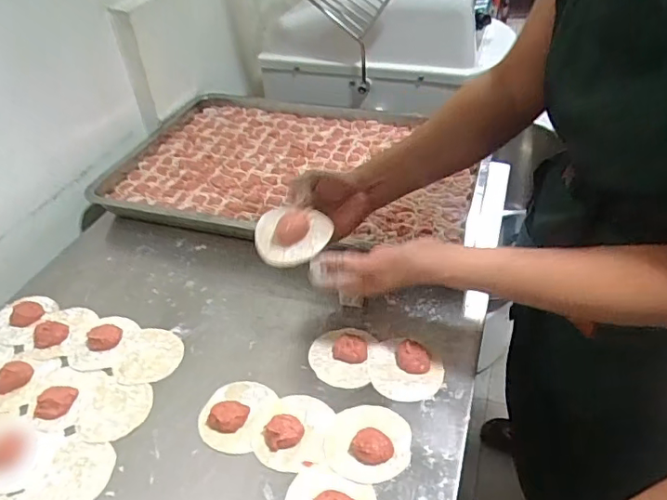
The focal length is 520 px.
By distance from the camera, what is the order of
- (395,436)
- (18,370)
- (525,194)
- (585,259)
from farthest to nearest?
(525,194)
(18,370)
(395,436)
(585,259)

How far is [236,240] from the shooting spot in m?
0.754

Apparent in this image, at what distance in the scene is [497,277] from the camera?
1.571 ft

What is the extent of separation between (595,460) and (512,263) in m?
0.385

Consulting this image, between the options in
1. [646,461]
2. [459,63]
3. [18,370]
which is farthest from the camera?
[459,63]

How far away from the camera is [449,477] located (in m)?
0.483

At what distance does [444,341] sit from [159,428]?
325 millimetres

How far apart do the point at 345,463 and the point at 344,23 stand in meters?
0.815

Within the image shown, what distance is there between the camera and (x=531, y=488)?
0.718 m

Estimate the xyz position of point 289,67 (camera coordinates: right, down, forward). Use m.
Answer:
(-0.093, -0.384, 1.099)

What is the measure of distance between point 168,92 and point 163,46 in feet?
0.390

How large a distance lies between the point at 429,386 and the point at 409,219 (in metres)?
0.256

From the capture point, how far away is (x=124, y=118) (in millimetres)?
913

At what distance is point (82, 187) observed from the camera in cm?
83.4

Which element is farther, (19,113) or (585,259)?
(19,113)

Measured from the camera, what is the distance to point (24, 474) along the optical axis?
503 mm

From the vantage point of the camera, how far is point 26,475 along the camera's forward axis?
0.503m

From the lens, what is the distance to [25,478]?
0.500 meters

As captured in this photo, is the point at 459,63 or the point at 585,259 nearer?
the point at 585,259

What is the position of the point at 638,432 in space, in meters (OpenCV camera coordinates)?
(0.395, 0.236, 0.677)

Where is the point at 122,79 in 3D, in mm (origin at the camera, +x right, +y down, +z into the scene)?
(-361, -291, 893)

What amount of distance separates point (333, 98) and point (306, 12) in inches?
6.90

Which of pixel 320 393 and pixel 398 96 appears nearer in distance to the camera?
pixel 320 393
